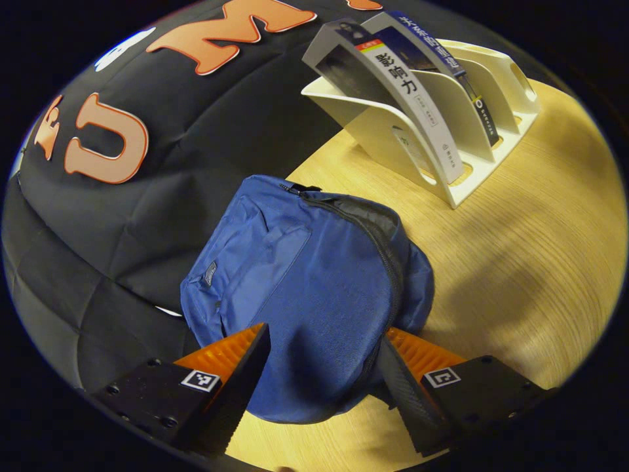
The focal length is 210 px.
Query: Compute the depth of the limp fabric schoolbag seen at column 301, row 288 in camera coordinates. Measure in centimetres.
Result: 19.9 cm
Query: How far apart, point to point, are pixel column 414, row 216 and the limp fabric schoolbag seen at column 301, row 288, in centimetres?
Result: 15.3 cm
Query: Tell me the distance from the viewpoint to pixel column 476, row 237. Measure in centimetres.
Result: 15.1 cm
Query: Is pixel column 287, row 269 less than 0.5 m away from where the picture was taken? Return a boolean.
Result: True
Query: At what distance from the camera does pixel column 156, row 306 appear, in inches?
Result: 25.5 in
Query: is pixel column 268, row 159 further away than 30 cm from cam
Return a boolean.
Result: True
